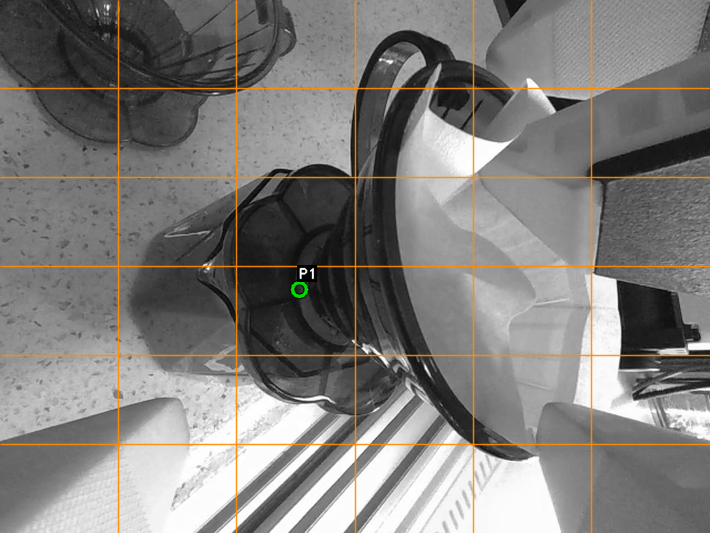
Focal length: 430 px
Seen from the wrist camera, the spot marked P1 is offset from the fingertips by 0.022 m left.
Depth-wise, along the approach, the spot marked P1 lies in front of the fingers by 0.066 m.
